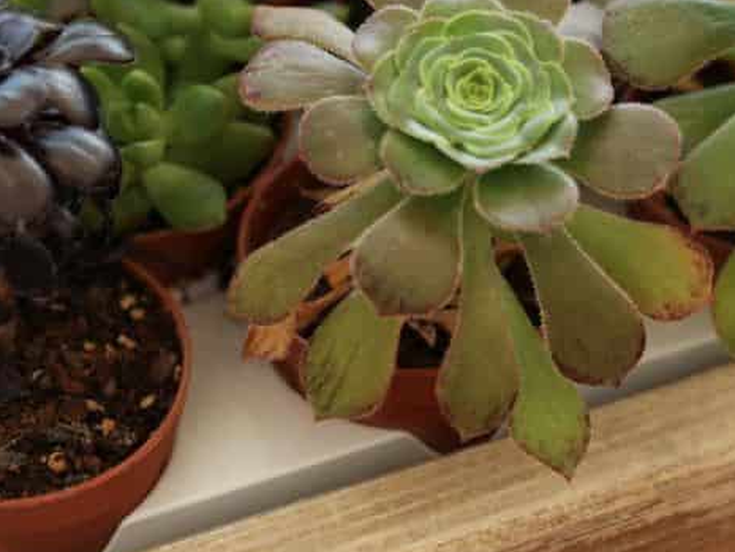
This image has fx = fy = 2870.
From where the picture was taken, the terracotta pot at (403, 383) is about 53.5 cm away.
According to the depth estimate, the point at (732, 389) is 56.1 cm from the camera.
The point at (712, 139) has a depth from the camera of 52.6 cm.
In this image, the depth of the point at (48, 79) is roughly 49.1 cm.
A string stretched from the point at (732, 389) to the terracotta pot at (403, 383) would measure 6.9 cm.
